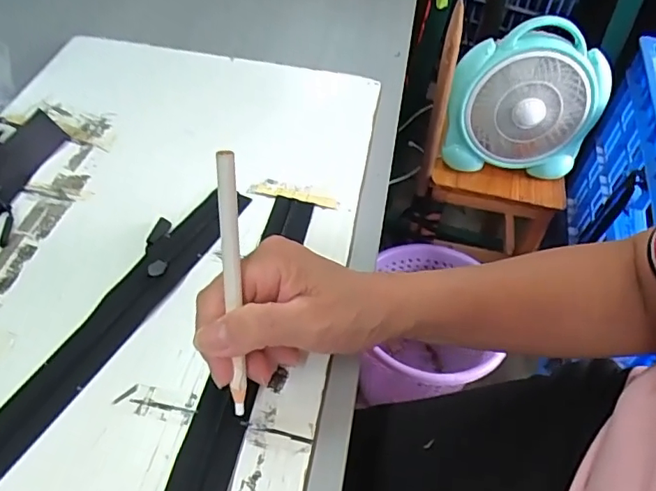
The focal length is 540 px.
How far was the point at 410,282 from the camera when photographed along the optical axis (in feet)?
1.077

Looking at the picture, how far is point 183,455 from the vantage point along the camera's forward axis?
11.56 inches

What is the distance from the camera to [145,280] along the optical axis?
35.4cm

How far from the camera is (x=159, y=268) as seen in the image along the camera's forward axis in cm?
35.8

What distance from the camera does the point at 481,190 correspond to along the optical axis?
35.33 inches

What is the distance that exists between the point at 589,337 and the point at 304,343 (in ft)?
0.684

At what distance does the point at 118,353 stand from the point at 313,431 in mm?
127

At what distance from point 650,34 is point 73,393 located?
1.013 m

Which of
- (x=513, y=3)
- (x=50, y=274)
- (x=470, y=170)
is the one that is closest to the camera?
(x=50, y=274)

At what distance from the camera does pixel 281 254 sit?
288mm

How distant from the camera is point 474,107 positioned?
2.804 ft

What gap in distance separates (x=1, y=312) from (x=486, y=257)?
838 mm

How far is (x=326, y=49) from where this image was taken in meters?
0.832

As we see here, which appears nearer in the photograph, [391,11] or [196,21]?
[391,11]

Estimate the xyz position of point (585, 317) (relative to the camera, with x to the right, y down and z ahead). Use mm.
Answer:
(172, 48, 360)

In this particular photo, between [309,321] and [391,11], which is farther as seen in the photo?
[391,11]

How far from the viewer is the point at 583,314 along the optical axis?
0.360 m

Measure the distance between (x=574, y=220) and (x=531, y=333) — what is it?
81.4 cm

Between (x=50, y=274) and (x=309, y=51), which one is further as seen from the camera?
(x=309, y=51)

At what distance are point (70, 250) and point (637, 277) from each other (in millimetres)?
387

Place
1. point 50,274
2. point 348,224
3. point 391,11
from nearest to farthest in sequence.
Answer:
point 50,274
point 348,224
point 391,11

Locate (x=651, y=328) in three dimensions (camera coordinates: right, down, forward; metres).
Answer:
(0.218, 0.056, 0.364)

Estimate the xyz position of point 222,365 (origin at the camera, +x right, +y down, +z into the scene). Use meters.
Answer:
(-0.056, 0.063, 0.284)
